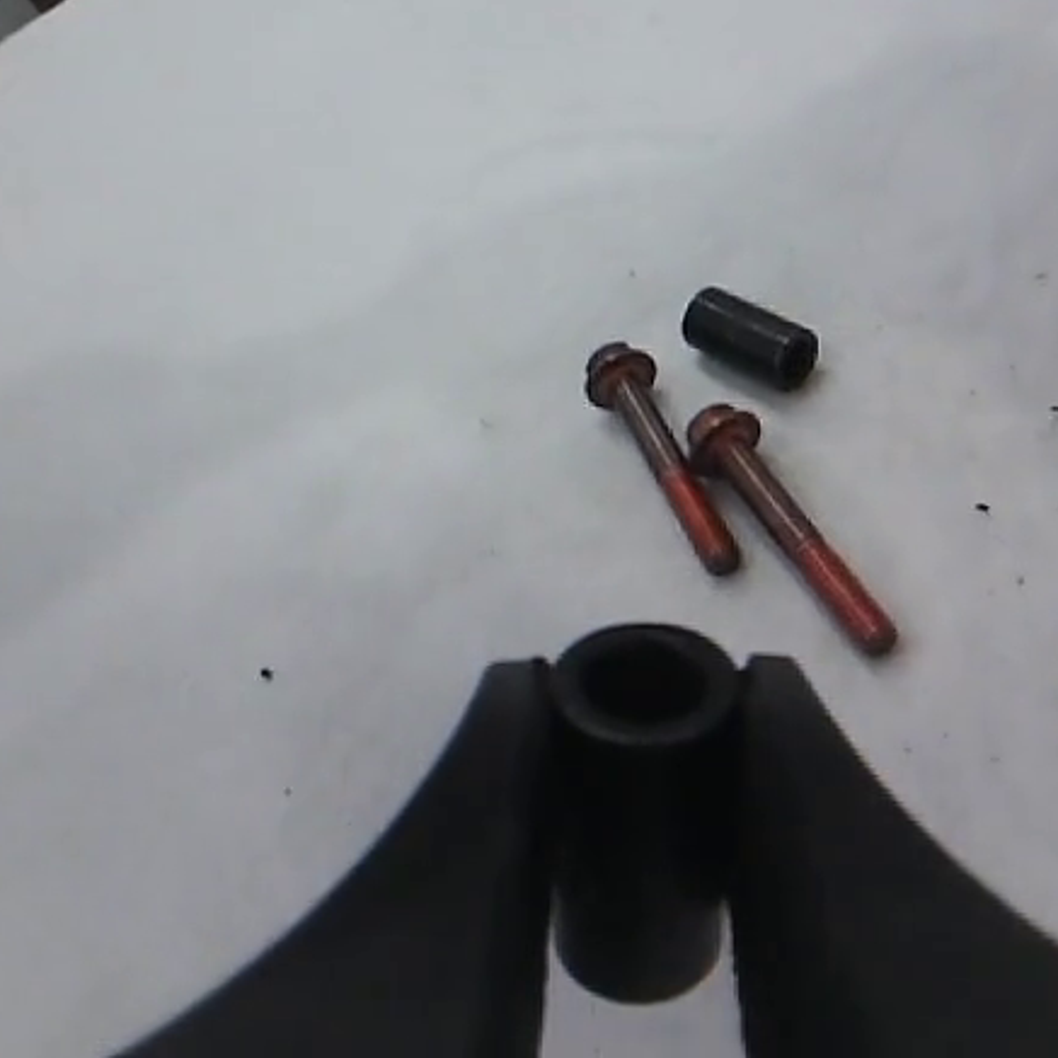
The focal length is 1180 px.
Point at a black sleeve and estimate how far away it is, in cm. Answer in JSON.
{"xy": [645, 805], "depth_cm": 10.4}
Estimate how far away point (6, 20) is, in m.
2.395
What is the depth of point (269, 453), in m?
0.358
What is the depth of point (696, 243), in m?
0.355
